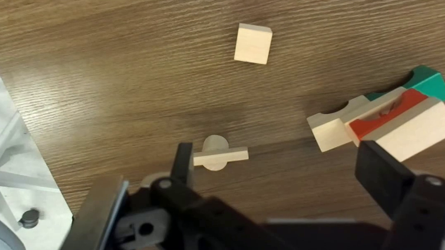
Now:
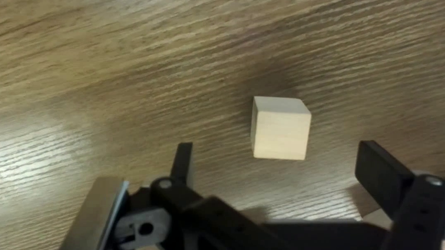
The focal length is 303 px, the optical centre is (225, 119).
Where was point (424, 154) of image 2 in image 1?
[350, 76]
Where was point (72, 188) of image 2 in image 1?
[111, 79]
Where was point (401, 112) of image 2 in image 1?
[337, 43]
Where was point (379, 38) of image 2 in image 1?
out of view
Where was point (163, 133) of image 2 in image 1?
[176, 44]
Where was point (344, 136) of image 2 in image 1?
[298, 57]
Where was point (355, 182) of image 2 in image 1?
[303, 92]
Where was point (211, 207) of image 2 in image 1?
on the gripper
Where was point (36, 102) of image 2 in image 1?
[94, 14]
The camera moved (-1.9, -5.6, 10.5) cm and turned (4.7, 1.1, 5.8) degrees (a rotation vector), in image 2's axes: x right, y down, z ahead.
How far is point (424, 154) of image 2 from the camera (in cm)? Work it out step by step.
Match in image 1: (350, 76)
Lens distortion: small
With the camera's turn undone = (350, 76) rotated by (-4.7, -1.1, -5.8) degrees = (338, 89)
Shift in x = 338 - 424 = -86 px
Pixels from centre = 338 - 225 = 113 px
Depth = (focal length · move right - pixels from centre · move ahead) / shift = (303 · (-1.9) - 113 · 10.5) / (-86) = (-575.7 - 1186.5) / (-86) = -1762.2 / (-86) = 20.5 cm
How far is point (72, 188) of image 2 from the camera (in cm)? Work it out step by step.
Match in image 1: (111, 79)
Lens distortion: small
With the camera's turn undone = (111, 79) rotated by (-4.7, -1.1, -5.8) degrees = (103, 116)
Shift in y = 116 - 188 = -72 px
Pixels from centre = 116 - 119 = -3 px
Depth = (focal length · move down - pixels from centre · move ahead) / shift = (303 · (-5.6) - (-3) · 10.5) / (-72) = (-1696.8 - (-31.5)) / (-72) = -1665.3 / (-72) = 23.1 cm
